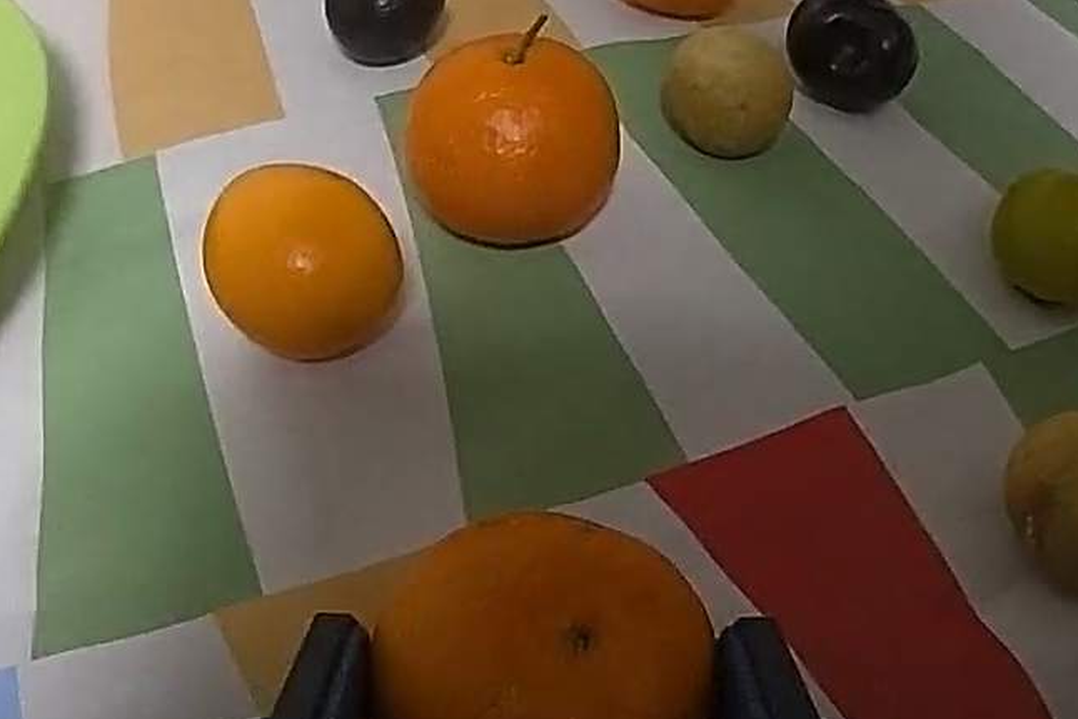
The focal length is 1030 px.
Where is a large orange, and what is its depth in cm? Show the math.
Position in the image: (539, 661)
Edge pixels: (372, 680), (711, 680)
Apparent span = 711 - 372 = 339 px
True span: about 3.7 cm
Depth = focal length * true span / apparent span = 1030 * 3.7 / 339 = 11.2 cm
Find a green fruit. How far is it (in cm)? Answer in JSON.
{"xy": [1058, 232], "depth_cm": 17.5}
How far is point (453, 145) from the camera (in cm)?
17.5
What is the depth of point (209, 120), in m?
0.22
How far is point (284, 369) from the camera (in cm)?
17.3
